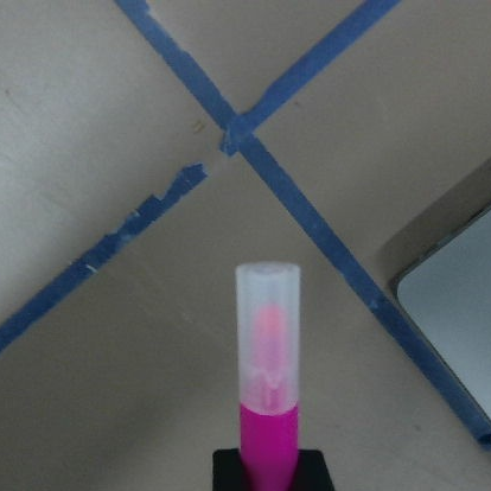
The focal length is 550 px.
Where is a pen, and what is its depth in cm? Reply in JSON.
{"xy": [267, 285], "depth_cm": 13.8}
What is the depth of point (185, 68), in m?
0.238
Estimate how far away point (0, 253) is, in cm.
25.6
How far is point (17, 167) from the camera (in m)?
0.247
